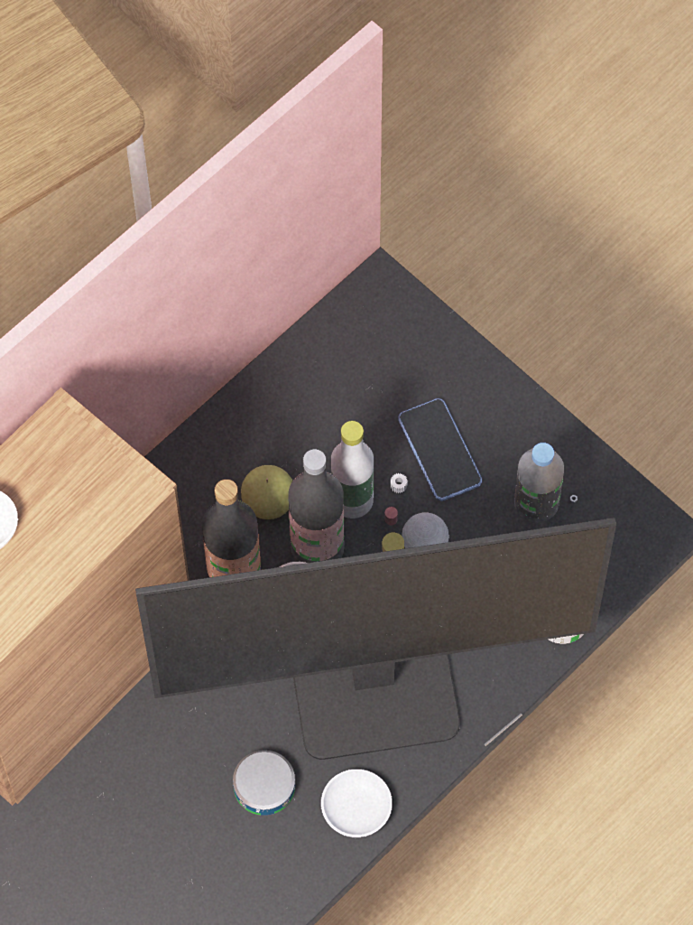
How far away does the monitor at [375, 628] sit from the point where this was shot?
About 3.94 m.
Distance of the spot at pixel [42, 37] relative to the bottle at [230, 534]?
About 1.16 m.
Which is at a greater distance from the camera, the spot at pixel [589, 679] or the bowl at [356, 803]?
The spot at pixel [589, 679].
